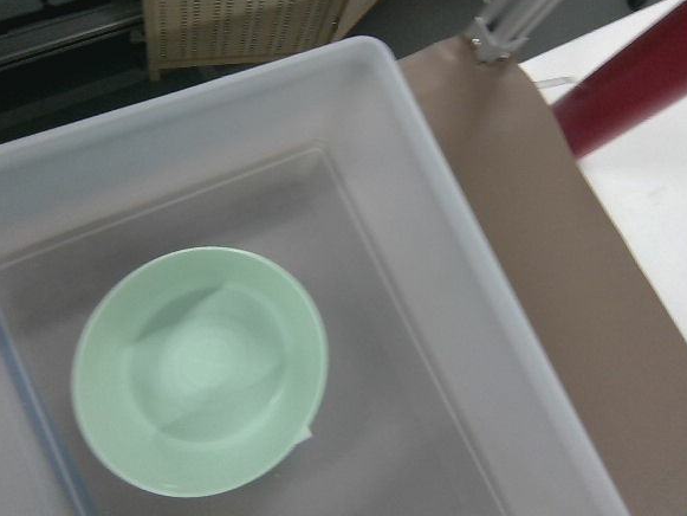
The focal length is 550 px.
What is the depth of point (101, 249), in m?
0.320
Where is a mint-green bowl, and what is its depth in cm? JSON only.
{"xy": [198, 380], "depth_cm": 31.6}
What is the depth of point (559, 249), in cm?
41.4
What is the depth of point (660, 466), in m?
0.389
